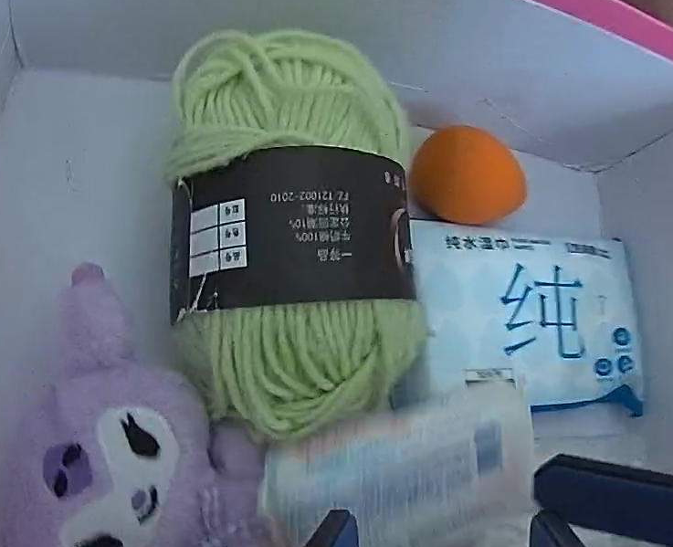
Comparing the spot at pixel 139,433 with the spot at pixel 625,247, the object at greater depth is the spot at pixel 625,247.
The depth of the spot at pixel 461,352 is ten inches.
In the real scene, the spot at pixel 615,89 and the spot at pixel 139,433 are separated by nine inches, point to point.
In the real scene, the spot at pixel 47,80 and the spot at pixel 99,91 are separated by one inch, point to point.
